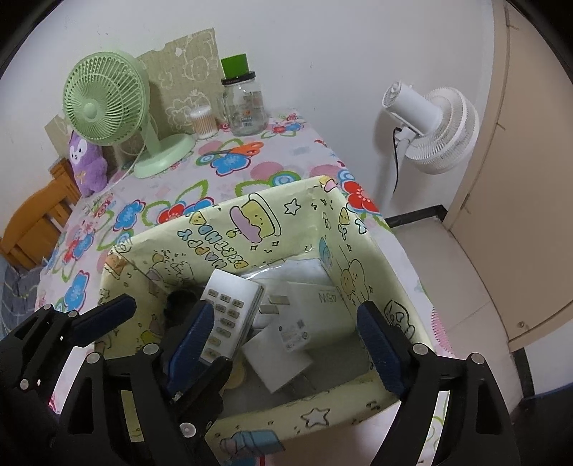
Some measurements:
Query: how much farther is point (444,293) compared to the box at (251,229)
Report lengths in centimetres.
Result: Around 69.4 centimetres
Query: Measure how far point (134,190) and the box at (251,229) are from each other. Report lengths in centimetres.
Result: Around 38.2 centimetres
Query: From this vantage point, how far off is point (168,365)? Report lengths in centimetres.
Result: Around 6.2 centimetres
